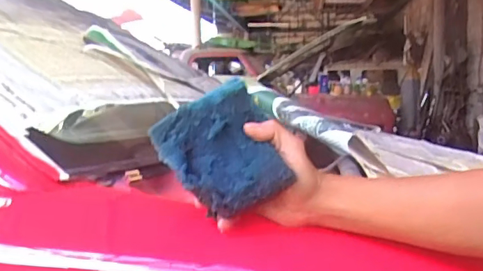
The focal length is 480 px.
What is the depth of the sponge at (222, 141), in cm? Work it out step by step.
Edge pixels: (193, 100), (250, 206)
Physical span ≈ 10.7 cm
Span in pixels = √((250 − 193)² + (206 − 100)²) = 120 px
Distance from the camera = focal length × physical span ÷ span in pixels = 480 × 10.7 ÷ 120 = 42.8 cm
